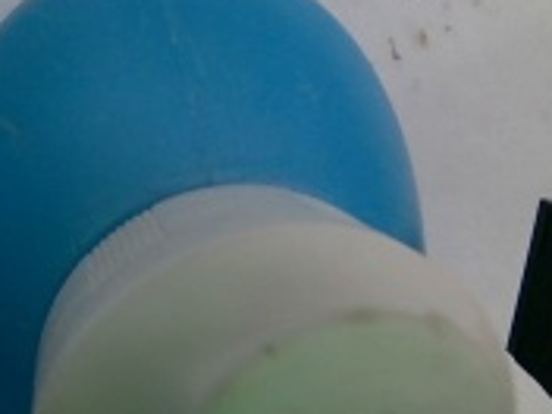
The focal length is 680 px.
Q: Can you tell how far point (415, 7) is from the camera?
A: 24.4 cm
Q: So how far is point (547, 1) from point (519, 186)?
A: 6.5 cm
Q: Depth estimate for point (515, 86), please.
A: 26.2 cm
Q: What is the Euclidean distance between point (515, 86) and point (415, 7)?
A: 4.8 cm
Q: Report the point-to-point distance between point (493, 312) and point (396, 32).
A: 11.4 cm
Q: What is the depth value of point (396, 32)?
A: 24.4 cm
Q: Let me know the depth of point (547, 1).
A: 25.8 cm
